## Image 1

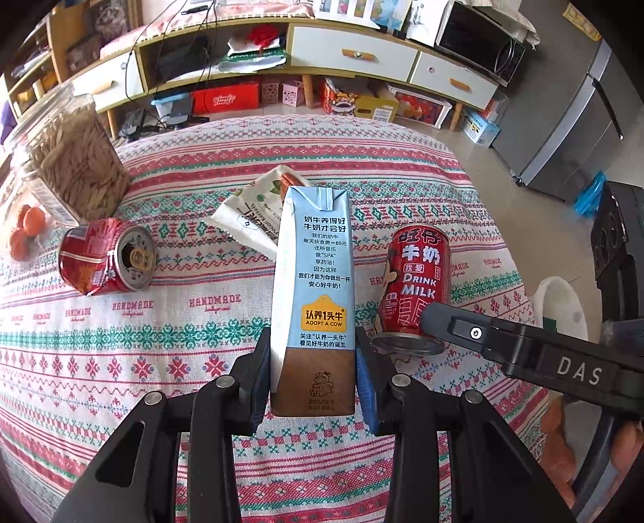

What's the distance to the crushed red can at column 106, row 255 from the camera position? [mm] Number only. 128
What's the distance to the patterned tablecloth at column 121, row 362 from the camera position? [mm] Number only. 132
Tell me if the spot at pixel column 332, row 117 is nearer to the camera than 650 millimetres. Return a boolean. true
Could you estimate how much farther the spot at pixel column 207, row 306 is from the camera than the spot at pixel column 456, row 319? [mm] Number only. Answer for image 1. 49
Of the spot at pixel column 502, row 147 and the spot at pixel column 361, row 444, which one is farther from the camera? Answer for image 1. spot at pixel column 502, row 147
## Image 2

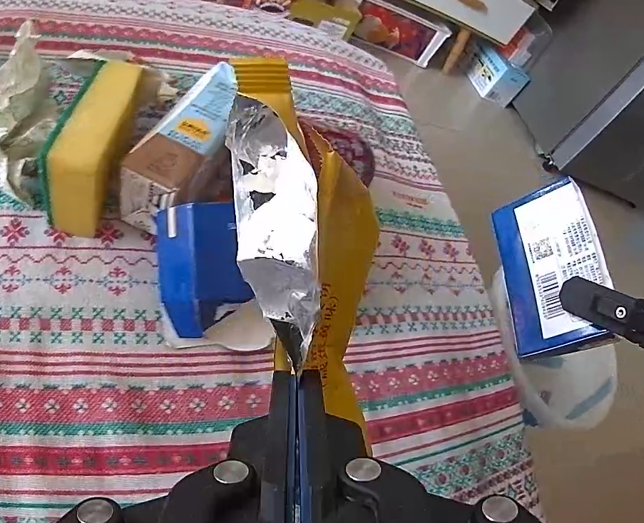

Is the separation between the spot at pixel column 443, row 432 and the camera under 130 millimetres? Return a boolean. false
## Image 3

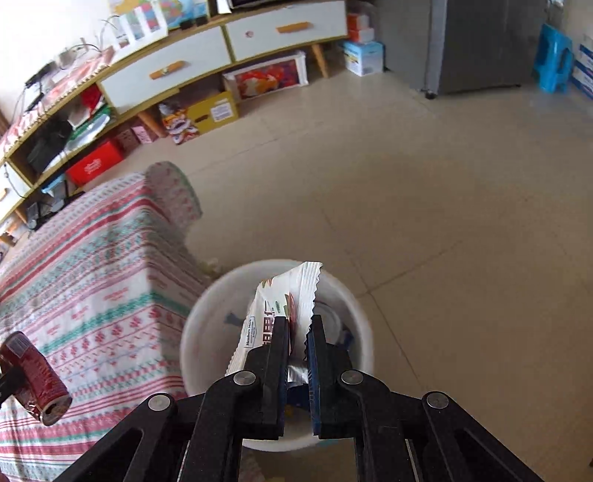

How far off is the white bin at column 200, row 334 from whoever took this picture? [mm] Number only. 248
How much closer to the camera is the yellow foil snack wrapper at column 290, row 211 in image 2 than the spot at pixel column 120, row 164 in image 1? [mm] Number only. 74
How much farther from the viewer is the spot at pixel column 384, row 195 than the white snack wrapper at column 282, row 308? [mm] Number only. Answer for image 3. 584
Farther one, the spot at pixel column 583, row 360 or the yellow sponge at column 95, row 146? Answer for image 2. spot at pixel column 583, row 360
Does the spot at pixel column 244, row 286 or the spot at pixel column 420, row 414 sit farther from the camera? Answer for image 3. spot at pixel column 244, row 286
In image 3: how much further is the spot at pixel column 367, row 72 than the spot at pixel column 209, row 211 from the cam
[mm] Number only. 221
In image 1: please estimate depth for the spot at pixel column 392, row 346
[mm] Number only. 148
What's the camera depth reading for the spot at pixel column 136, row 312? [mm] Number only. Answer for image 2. 208
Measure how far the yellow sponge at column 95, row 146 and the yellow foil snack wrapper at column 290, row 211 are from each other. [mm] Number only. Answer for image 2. 131
